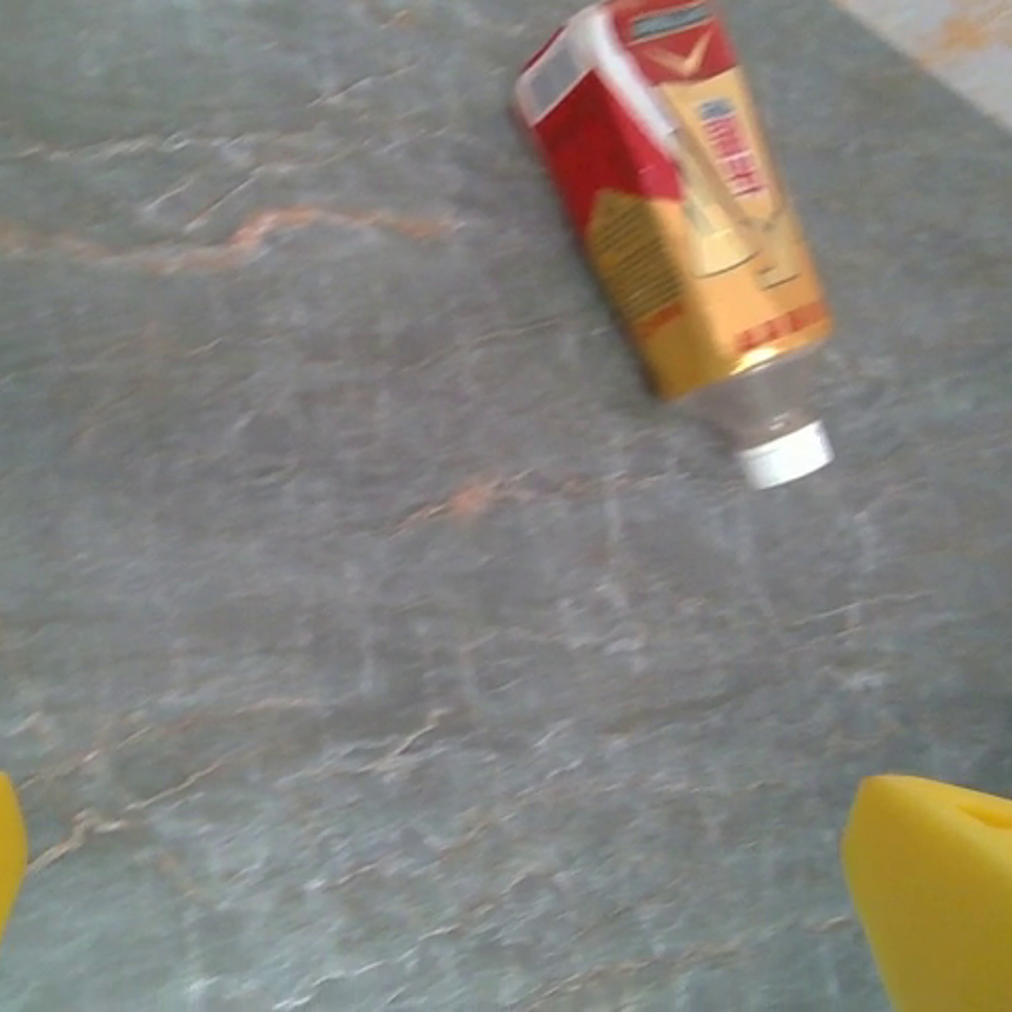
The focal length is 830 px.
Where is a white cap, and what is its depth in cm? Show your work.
Location: (800, 454)
Edges: (747, 474), (829, 441)
Apparent size = sqrt((829 - 747)^2 + (474 - 441)^2) = 88 px
Actual size ≈ 3.2 cm
Distance = focal length * actual size / apparent size = 830 * 3.2 / 88 = 30.2 cm
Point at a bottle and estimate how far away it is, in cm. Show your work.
Location: (635, 106)
Edges: (604, 286), (788, 197)
Apparent size = sqrt((788 - 604)^2 + (286 - 197)^2) = 204 px
Actual size ≈ 7.0 cm
Distance = focal length * actual size / apparent size = 830 * 7.0 / 204 = 28.5 cm
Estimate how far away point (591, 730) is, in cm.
28.9
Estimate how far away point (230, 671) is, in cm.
23.8
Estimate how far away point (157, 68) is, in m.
0.263
